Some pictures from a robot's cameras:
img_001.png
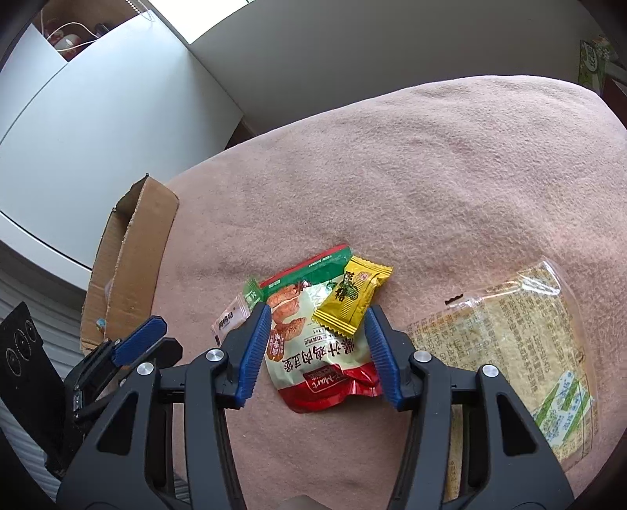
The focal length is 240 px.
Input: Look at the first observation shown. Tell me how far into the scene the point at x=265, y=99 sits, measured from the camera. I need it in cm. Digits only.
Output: 62.5
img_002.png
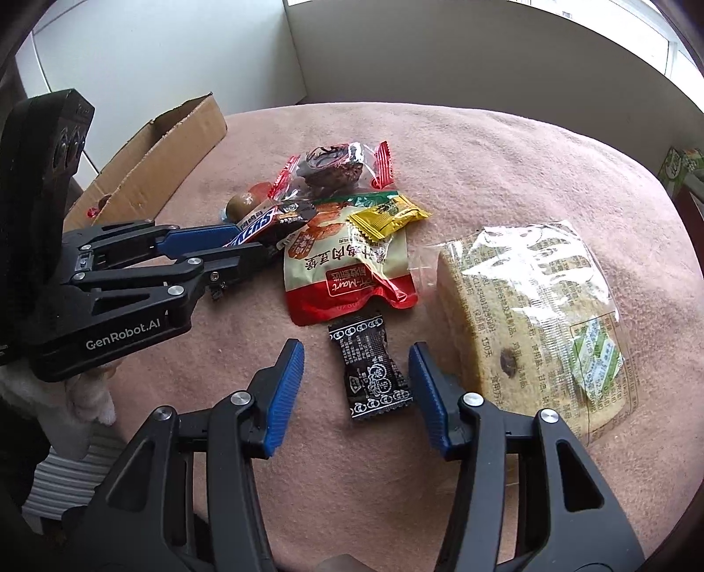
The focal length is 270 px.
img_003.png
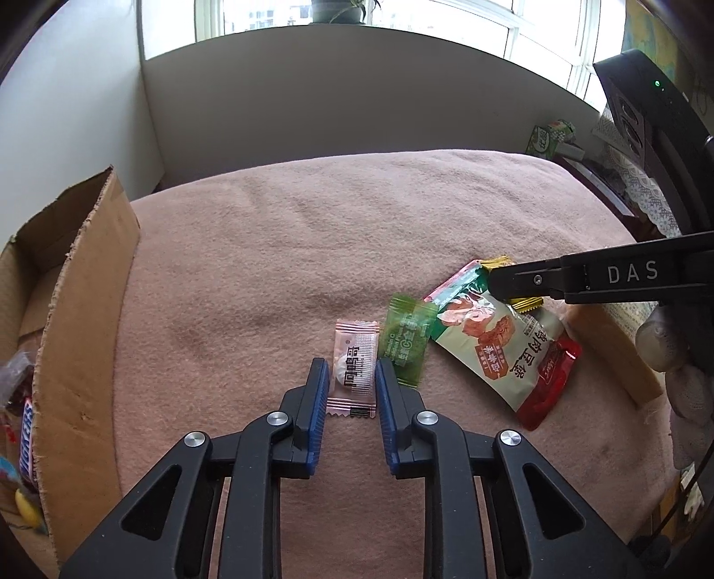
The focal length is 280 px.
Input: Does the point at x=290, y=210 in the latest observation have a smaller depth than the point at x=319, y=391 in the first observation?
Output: No
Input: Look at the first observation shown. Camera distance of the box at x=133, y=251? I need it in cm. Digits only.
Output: 22.5
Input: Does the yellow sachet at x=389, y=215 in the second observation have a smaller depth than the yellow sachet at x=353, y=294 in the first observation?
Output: No
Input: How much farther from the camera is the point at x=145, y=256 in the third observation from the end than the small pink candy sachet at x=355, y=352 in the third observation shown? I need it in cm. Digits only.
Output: 11.4
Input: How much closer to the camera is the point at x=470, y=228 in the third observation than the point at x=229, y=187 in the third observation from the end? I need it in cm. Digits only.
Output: 6.3
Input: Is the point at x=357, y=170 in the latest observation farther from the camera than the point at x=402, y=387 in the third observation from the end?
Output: Yes
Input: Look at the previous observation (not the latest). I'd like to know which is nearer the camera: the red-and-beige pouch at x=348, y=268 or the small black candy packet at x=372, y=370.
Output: small black candy packet
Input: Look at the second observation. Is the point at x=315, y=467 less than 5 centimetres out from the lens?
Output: No
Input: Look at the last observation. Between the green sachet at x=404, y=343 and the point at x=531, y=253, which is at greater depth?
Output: point at x=531, y=253
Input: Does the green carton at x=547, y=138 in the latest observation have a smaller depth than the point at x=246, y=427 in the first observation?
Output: No
